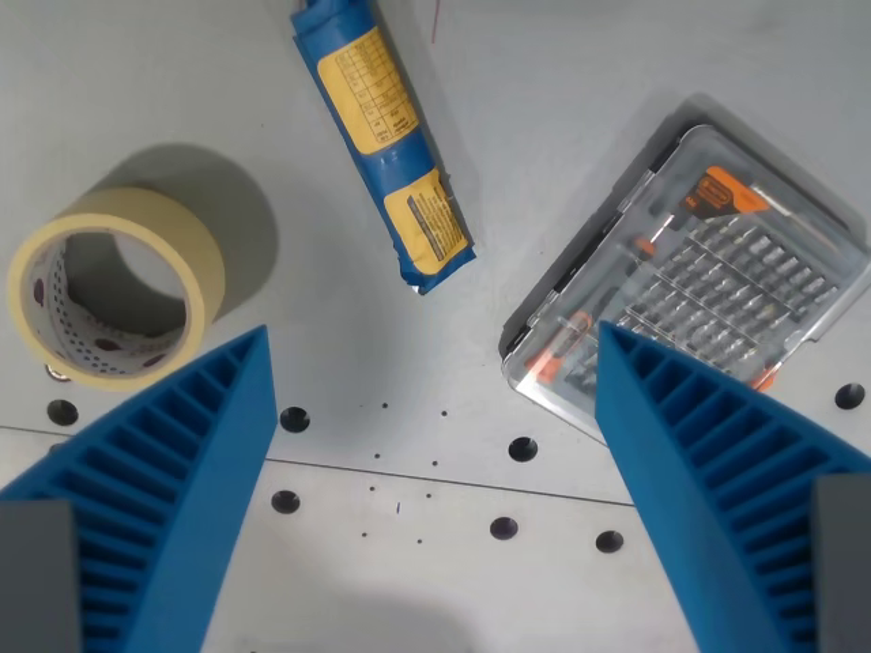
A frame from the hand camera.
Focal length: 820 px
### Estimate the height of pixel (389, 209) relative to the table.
Its height is 2.6 cm.

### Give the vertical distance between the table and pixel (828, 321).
It's 1.7 cm up.

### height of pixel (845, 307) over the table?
It's 1.6 cm up.

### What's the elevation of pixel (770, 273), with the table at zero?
It's 1.9 cm up.

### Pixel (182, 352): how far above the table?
It's 4.4 cm up.

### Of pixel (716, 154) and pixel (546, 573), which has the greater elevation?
Pixel (716, 154) is higher.

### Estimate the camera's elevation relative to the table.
It's 42.9 cm up.

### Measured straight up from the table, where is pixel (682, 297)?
It's 1.9 cm up.

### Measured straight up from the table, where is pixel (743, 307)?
It's 1.9 cm up.

